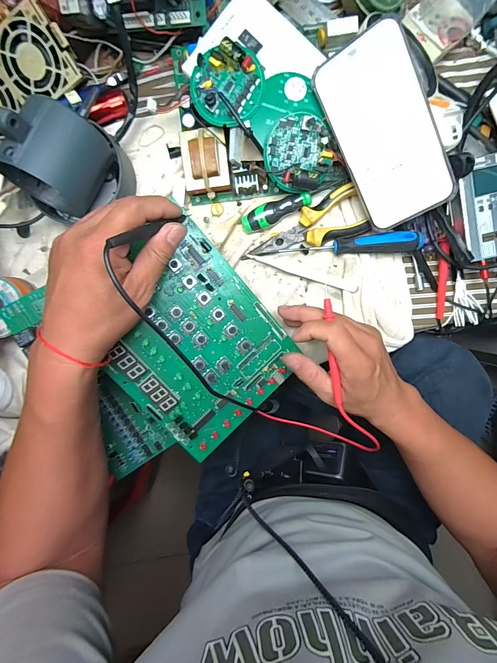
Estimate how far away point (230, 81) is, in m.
0.284
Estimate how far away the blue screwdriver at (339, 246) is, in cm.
34.0
